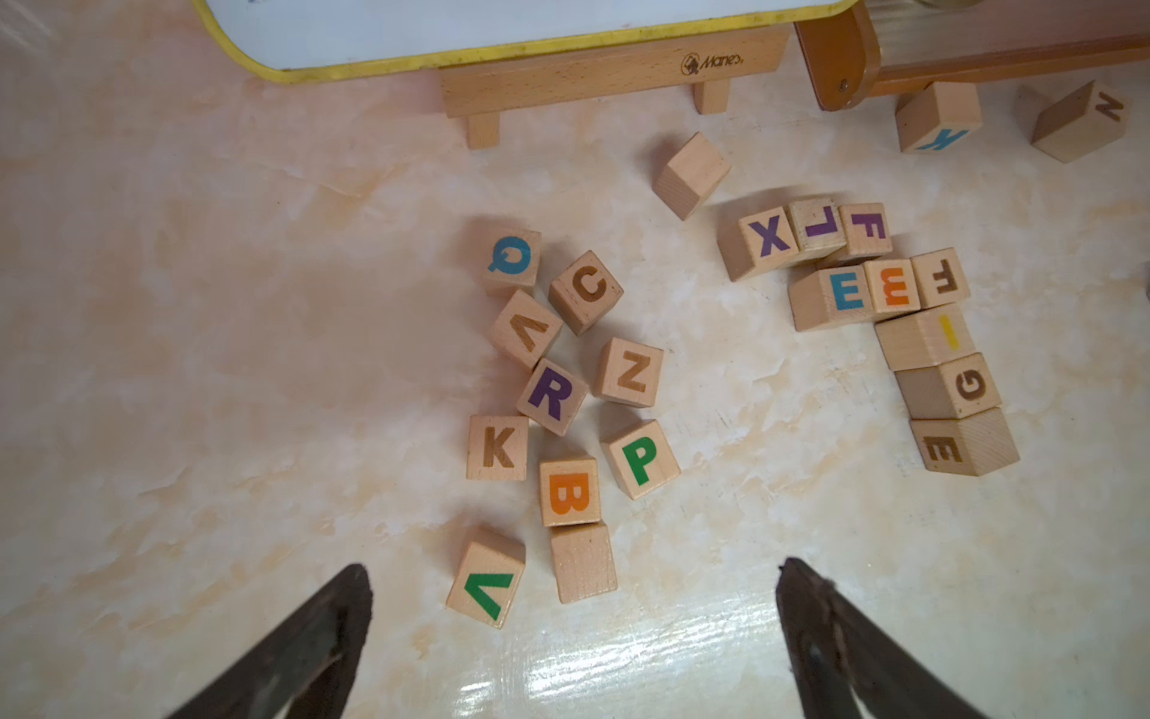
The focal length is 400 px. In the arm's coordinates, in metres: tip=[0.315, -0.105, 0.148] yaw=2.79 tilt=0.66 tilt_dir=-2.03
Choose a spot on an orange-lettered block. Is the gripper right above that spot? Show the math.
Orange-lettered block: at (569, 477)
Spot straight below the gripper: (550, 504)
Error right in the picture ≈ 0.009 m
Error up in the picture ≈ 0.012 m
Picture right, in the arm's axes = (cos(yaw), sin(yaw)) = (cos(2.79), sin(2.79)) = (-0.939, 0.344)
Picture up, in the arm's axes = (-sin(yaw), cos(yaw)) = (-0.344, -0.939)
Move = error right × picture right + error up × picture up = 0.009 × (-0.939, 0.344) + 0.012 × (-0.344, -0.939) = (-0.013, -0.008) m
New position = tip + move = (0.315, -0.105) + (-0.013, -0.008) = (0.302, -0.113) m
Distance to move = √((-0.013)² + (-0.008)²) = 0.015 m
Lined up (within 0.02 m)? 0.015 < 0.02, so yes
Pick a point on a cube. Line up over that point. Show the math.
Cube: at (696, 168)
Spot straight below the gripper: (550, 504)
Error right in the picture ≈ 0.085 m
Error up in the picture ≈ 0.175 m
Picture right, in the arm's axes = (cos(yaw), sin(yaw)) = (cos(2.79), sin(2.79)) = (-0.939, 0.344)
Picture up, in the arm's axes = (-sin(yaw), cos(yaw)) = (-0.344, -0.939)
Move = error right × picture right + error up × picture up = 0.085 × (-0.939, 0.344) + 0.175 × (-0.344, -0.939) = (-0.140, -0.135) m
New position = tip + move = (0.315, -0.105) + (-0.140, -0.135) = (0.175, -0.240) m
Distance to move = √((-0.140)² + (-0.135)²) = 0.194 m
Already lined up (within 0.02 m)? 0.194 ≥ 0.02, so no
